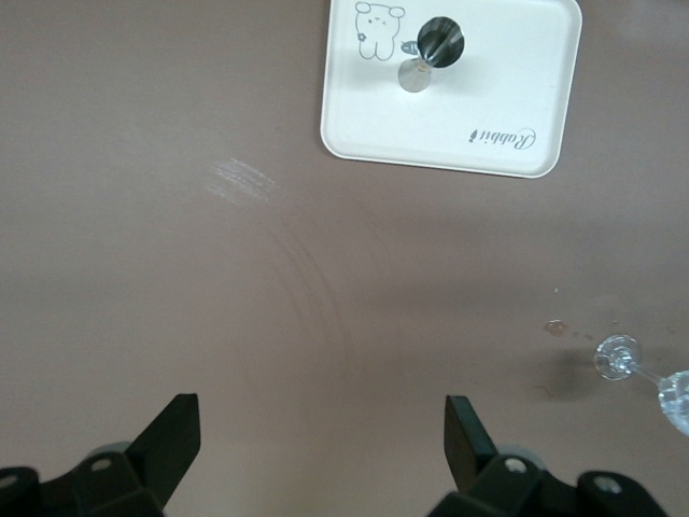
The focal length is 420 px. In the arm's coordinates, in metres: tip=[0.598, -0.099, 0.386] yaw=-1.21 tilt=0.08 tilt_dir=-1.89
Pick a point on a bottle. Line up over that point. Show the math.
Bottle: at (438, 42)
Going straight down, the gripper lands at: (320, 269)
Gap right in the image ≈ 0.121 m
Gap up in the image ≈ 0.238 m
Image right, in the arm's axes = (cos(yaw), sin(yaw)) = (cos(-1.21), sin(-1.21)) = (0.353, -0.936)
Image up, in the arm's axes = (-sin(yaw), cos(yaw)) = (0.936, 0.353)
Move = gap right × image right + gap up × image up = 0.121 × (0.353, -0.936) + 0.238 × (0.936, 0.353) = (0.265, -0.029) m
Goal = tip + move = (0.598, -0.099) + (0.265, -0.029) = (0.863, -0.128) m
Length of the move = √(0.265² + (-0.029)²) = 0.267 m
Lined up already (within 0.02 m)? 0.267 ≥ 0.02, so no
